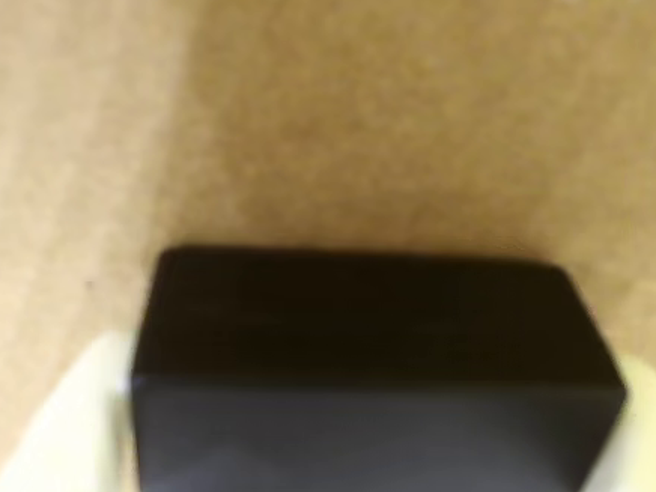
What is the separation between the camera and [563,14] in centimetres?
10.7

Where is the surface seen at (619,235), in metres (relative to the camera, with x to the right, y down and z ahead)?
(0.028, -0.001, 0.123)

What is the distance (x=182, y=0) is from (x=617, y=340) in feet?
0.19

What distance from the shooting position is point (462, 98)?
0.365 feet

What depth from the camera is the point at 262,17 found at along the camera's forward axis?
105 millimetres

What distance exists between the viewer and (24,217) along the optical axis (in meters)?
0.11

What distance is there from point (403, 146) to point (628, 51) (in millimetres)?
21

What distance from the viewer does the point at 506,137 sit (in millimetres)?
114

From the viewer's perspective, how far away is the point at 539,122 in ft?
0.37

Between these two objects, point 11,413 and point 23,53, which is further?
point 11,413

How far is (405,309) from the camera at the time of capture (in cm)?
11.0

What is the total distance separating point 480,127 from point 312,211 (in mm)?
17

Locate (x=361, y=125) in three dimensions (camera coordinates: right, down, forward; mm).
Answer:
(3, -11, 112)

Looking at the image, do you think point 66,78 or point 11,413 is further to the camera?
point 11,413

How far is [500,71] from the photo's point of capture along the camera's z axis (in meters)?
0.11

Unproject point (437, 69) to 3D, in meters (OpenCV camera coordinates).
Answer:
(0.009, -0.015, 0.109)

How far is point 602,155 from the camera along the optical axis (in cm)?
11.7
